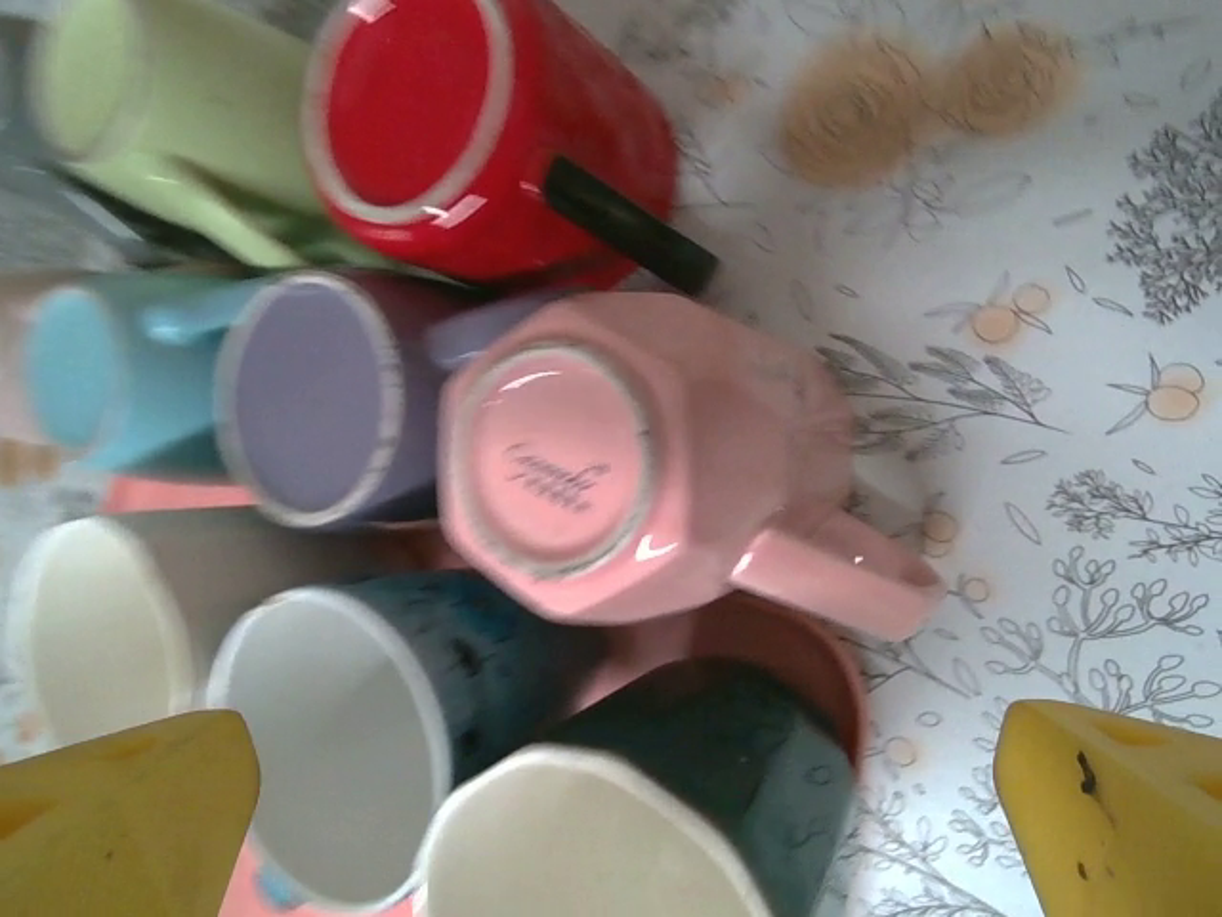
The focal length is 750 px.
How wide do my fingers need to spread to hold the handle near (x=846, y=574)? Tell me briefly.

Best guess: 23 mm.

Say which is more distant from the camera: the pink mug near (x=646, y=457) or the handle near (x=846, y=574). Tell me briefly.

The handle, by depth.

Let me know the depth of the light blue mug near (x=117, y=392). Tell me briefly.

Roughly 224 mm.

